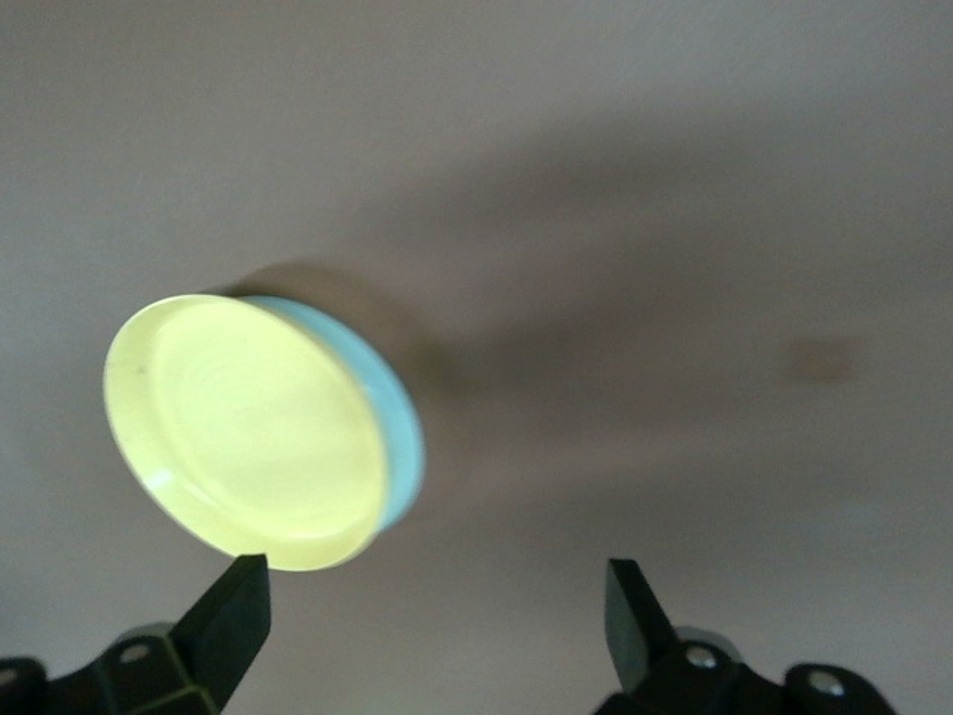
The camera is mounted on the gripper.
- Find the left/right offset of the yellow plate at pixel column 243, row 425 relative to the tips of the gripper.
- 131 mm to the left.
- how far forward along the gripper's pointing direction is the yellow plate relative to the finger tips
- The yellow plate is 187 mm ahead.
